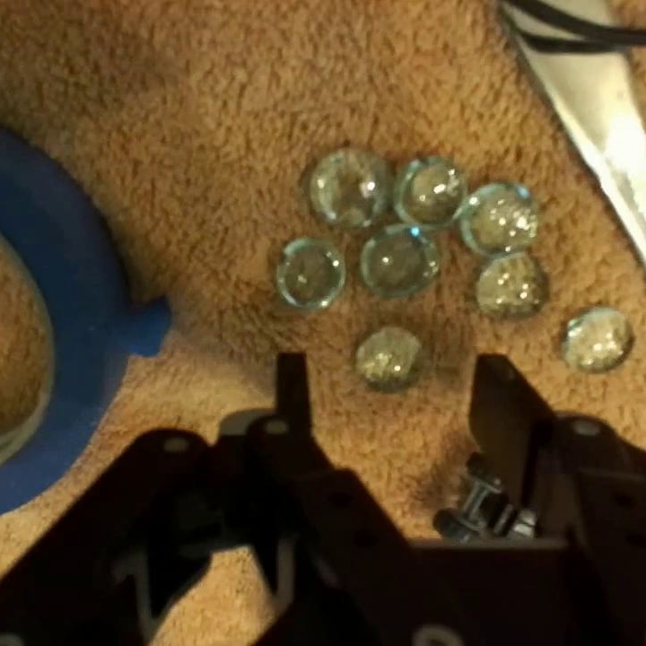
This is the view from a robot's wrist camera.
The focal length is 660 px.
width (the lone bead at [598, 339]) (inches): 0.7
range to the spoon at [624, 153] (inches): 6.2
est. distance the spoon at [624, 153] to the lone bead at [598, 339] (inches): 1.9
